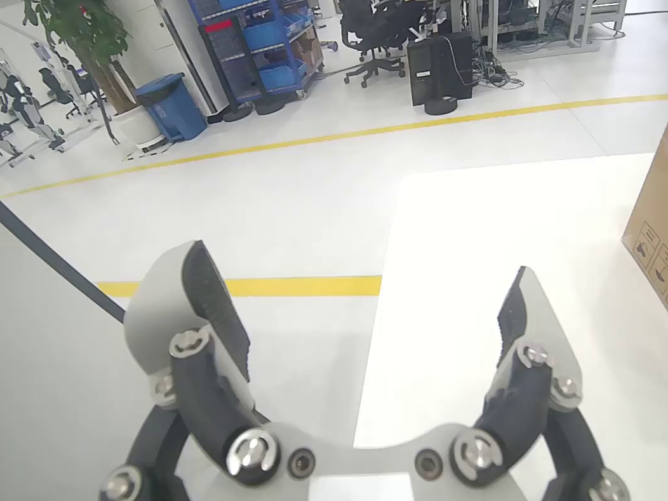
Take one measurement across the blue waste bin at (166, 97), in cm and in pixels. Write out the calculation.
True size ≈ 40.9 cm
Edge pixels: (153, 118), (192, 99)
Size in pixels = √((192 - 153)² + (118 - 99)²) = 43 px
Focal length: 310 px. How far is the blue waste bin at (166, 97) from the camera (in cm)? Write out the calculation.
Distance = focal length · true size / size in pixels = 310 · 40.9 / 43 = 294.9 cm
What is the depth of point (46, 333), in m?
0.284
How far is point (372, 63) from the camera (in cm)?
322.4
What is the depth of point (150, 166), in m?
2.634
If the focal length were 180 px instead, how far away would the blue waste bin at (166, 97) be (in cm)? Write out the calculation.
Distance = focal length · true size / size in pixels = 180 · 40.9 / 43 = 171.2 cm
